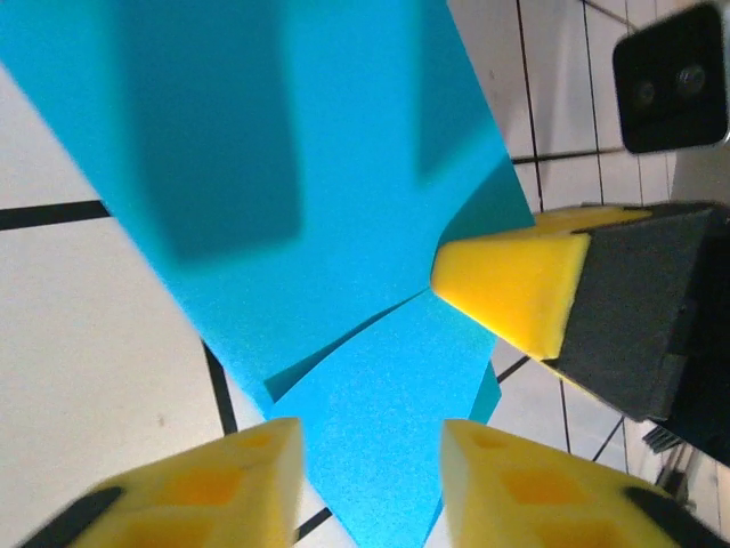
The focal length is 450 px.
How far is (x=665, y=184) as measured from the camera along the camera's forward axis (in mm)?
450

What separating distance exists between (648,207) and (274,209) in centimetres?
11.4

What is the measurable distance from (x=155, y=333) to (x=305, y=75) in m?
0.074

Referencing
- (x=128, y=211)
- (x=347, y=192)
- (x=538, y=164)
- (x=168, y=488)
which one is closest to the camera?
(x=168, y=488)

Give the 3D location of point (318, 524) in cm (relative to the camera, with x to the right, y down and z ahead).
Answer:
(-1.4, 7.6, 13.8)

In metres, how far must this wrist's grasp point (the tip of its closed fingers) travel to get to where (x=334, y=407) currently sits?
0.040

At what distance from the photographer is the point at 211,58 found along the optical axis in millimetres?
107

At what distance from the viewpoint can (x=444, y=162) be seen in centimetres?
12.5

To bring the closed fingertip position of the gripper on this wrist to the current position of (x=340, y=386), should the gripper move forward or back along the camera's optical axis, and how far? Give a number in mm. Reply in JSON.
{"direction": "forward", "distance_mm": 38}

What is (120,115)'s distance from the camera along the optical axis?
9.5 cm

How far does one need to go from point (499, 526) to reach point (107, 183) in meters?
0.098

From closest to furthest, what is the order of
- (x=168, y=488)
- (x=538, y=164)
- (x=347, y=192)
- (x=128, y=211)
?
(x=168, y=488) → (x=128, y=211) → (x=347, y=192) → (x=538, y=164)

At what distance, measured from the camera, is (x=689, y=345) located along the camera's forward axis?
12.8cm

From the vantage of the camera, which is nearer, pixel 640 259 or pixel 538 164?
pixel 640 259

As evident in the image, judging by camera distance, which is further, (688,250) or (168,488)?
(688,250)

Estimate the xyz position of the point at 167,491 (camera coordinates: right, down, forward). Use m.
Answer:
(-0.029, 0.032, 0.066)

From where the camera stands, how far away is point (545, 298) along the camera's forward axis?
0.112 metres

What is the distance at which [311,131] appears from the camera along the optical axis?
0.381 feet

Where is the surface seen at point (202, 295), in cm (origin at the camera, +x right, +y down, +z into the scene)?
(-3.9, 0.4, 11.0)

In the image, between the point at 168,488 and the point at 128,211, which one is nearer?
the point at 168,488

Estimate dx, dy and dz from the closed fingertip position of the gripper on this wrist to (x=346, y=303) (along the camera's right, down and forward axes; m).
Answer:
(-0.006, -0.027, 0.033)

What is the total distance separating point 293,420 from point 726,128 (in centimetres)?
14.7

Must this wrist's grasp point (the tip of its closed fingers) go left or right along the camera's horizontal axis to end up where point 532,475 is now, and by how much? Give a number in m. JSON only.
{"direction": "right", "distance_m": 0.025}

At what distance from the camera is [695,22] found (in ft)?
0.431

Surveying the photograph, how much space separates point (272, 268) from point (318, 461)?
2.35 inches

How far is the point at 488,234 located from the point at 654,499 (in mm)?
85

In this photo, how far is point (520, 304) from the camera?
115mm
